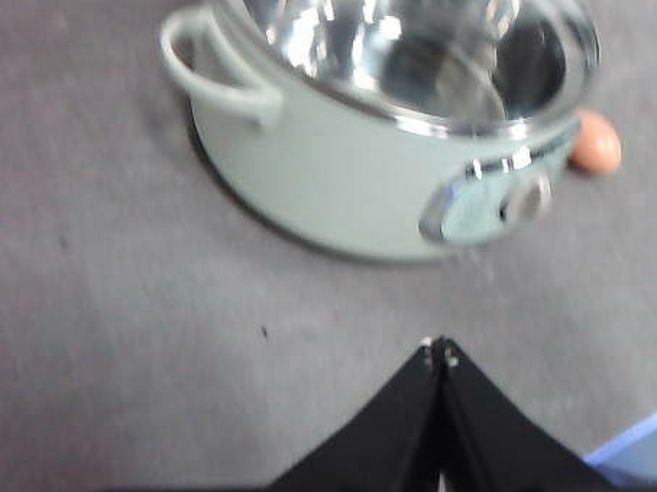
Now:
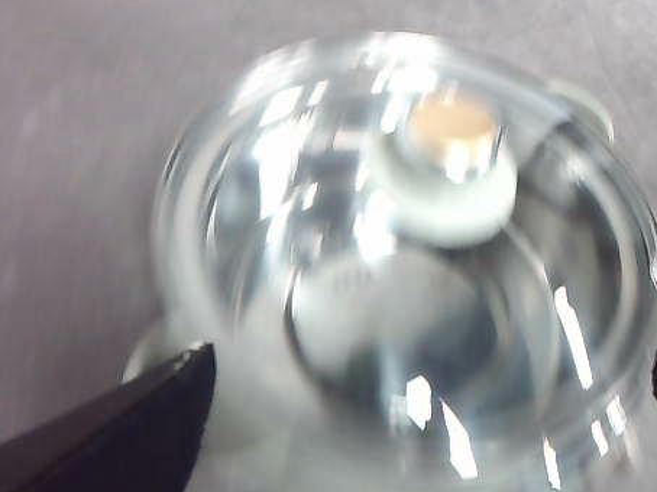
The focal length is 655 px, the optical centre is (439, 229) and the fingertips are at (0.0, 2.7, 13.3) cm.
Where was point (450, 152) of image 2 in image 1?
out of view
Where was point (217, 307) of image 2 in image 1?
[246, 9]
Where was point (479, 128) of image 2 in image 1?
out of view
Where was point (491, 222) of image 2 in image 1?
out of view
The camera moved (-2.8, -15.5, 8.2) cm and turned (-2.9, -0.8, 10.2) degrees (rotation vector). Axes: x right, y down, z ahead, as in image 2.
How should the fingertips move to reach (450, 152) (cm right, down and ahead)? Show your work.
Same point in image 1: out of view, so can't triangulate
Depth ≈ 26.9 cm
Right of the camera = (x − centre x) × depth / focal length = (450 − 439) × 26.9 / 655 = 0.5 cm
Down from the camera = (y − centre y) × depth / focal length = (152 − 229) × 26.9 / 655 = -3.2 cm
Offset = (right, down, depth) − fingertips = (0.5, -3.2, 26.9) − (0.0, 2.7, 13.3) = (0.5, -5.9, 13.6) cm
Would the fingertips close on that exact spot? no
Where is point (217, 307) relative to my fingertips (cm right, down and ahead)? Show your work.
Same point in image 1: (246, 9)
Lens distortion: small
Without the rotation = (246, 9) rotated by (2.9, 0.8, -10.2) degrees = (213, 10)
Shift in y = 10 − 307 = -297 px
Pixels from centre = 10 − 229 = -219 px
Depth = (focal length × move down − pixels from centre × move ahead) / shift = (655 × (-15.5) − (-219) × 8.2) / (-297) = (-10152.5 − (-1795.8)) / (-297) = -8356.7 / (-297) = 28.1 cm
Right of the camera = (x − centre x) × depth / focal length = (217 − 439) × 28.1 / 655 = -9.5 cm
Down from the camera = (y − centre y) × depth / focal length = (307 − 229) × 28.1 / 655 = 3.3 cm
Offset = (right, down, depth) − fingertips = (-9.5, 3.3, 28.1) − (0.0, 2.7, 13.3) = (-9.5, 0.6, 14.8) cm
Would the fingertips close on that exact spot? no
